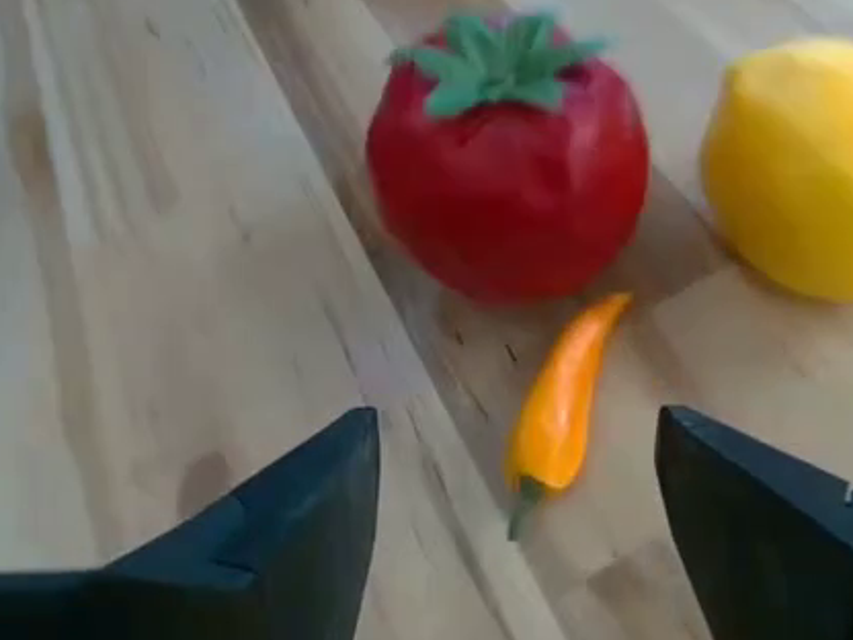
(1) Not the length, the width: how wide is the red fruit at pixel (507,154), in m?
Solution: 0.063 metres.
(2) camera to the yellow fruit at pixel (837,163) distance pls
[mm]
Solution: 135 millimetres.
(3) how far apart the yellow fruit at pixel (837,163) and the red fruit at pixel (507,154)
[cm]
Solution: 6.8 centimetres.
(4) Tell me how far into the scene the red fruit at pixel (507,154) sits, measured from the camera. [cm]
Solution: 12.9 centimetres.
